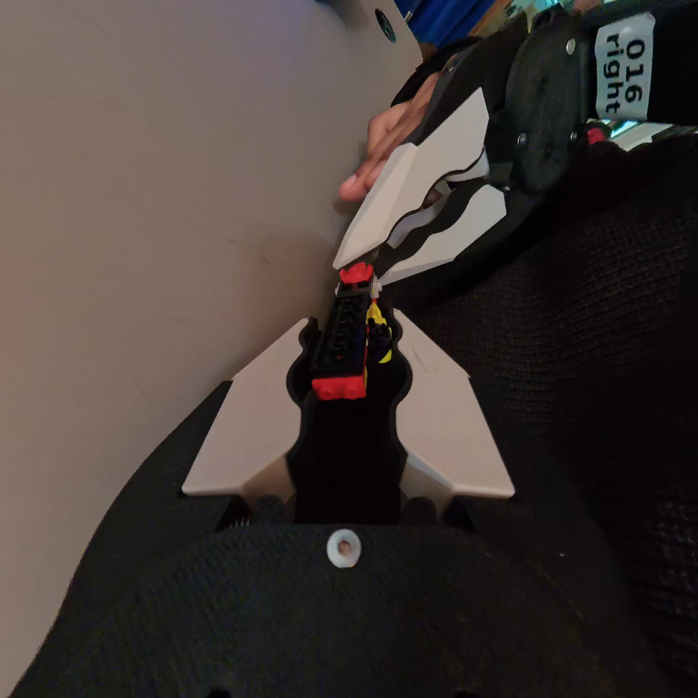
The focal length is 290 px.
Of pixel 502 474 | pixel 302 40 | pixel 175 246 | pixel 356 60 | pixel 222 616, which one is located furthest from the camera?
pixel 356 60

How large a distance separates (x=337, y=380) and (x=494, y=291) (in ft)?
0.489

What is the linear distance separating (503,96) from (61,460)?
23.1 centimetres

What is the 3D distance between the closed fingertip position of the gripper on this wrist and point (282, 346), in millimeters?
51

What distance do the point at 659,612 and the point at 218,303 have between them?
7.50 inches

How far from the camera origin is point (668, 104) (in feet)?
0.410

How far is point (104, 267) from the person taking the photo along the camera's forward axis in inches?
4.31

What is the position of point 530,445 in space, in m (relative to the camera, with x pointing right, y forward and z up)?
(0.045, 0.073, -0.024)

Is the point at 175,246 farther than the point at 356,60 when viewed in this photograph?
No

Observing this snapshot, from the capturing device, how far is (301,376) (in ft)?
0.339

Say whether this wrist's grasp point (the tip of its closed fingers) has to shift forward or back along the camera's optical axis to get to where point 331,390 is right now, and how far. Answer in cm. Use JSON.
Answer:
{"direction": "back", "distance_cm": 6.2}

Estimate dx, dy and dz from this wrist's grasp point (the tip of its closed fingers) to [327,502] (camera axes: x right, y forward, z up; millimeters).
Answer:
(-10, -15, -87)

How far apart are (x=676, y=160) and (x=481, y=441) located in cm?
23.7

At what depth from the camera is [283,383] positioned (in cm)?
9.2

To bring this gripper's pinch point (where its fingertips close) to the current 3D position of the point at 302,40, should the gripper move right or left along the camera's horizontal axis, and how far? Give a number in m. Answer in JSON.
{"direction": "left", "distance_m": 0.035}

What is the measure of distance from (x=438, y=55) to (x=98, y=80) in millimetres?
198

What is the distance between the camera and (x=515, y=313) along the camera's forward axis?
0.589ft

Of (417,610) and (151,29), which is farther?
(151,29)

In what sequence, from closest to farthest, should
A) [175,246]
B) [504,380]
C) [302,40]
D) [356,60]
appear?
[175,246]
[504,380]
[302,40]
[356,60]

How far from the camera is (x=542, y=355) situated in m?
0.157

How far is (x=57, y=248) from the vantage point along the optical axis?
0.102 metres

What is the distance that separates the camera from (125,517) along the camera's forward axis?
58 millimetres

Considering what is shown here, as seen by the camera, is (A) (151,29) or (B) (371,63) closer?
(A) (151,29)

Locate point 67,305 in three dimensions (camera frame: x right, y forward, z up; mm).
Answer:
(-97, 100, 15)

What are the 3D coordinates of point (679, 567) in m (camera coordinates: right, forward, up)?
(0.101, 0.090, -0.067)

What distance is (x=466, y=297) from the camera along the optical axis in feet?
0.626
